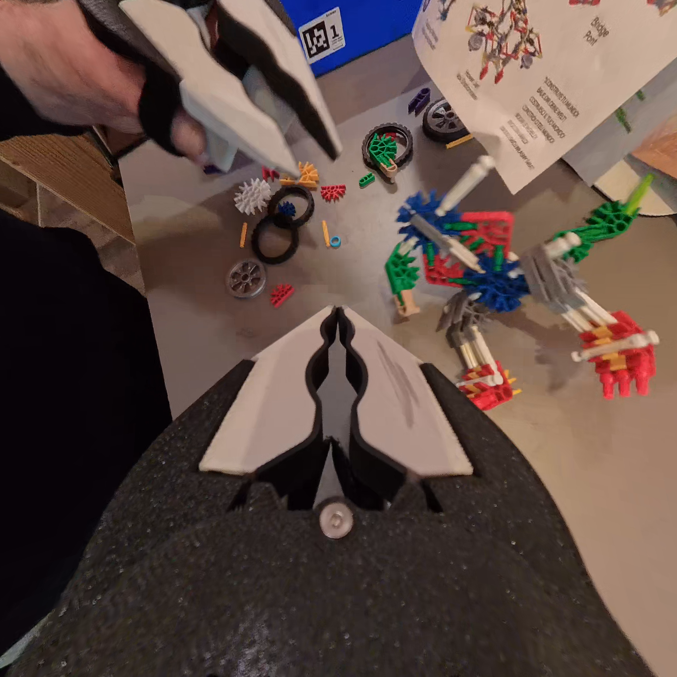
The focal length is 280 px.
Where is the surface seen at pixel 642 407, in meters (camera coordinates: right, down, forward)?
(0.180, 0.041, 0.168)

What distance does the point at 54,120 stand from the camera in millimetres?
209

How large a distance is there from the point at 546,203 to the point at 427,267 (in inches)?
4.74

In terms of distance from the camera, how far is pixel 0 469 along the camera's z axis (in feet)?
0.515

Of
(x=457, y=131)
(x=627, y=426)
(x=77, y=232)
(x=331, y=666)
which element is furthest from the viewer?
(x=77, y=232)

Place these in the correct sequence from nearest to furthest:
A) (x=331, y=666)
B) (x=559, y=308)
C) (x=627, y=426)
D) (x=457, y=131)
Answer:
(x=331, y=666) < (x=559, y=308) < (x=627, y=426) < (x=457, y=131)

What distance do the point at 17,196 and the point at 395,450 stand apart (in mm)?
3045

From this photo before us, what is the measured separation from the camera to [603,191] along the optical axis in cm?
20.2

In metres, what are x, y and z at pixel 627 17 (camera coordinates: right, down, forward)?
(0.105, -0.116, 0.103)

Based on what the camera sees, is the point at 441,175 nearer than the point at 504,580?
No

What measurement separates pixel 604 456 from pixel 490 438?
0.157 metres

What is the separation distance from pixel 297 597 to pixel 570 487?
0.636 feet

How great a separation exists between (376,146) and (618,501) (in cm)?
30.3

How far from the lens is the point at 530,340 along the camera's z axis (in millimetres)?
192

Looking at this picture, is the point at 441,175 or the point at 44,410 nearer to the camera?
the point at 44,410

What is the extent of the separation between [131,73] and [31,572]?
0.296 metres

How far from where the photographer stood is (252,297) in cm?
25.1

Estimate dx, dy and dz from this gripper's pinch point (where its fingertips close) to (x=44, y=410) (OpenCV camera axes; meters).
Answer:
(-0.190, 0.061, 0.030)

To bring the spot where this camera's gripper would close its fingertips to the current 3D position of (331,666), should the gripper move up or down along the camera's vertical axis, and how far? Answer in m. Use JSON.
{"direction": "down", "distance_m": 0.057}

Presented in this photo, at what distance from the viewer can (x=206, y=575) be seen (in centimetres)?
4.5

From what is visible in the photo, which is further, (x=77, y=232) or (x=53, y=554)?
(x=77, y=232)

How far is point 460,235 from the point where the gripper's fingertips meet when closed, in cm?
7.9

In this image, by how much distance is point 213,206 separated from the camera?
11.45 inches

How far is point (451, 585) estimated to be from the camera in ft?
0.143

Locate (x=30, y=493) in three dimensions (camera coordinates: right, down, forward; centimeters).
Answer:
(-18.3, 9.2, 16.8)

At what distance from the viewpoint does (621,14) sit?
0.104m

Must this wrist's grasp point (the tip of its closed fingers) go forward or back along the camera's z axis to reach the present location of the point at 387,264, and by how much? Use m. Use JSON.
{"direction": "forward", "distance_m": 0.030}
